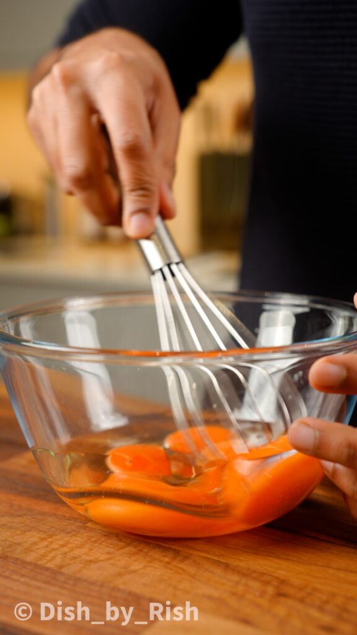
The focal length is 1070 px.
* **width (the whisk handle):** 2.0 cm
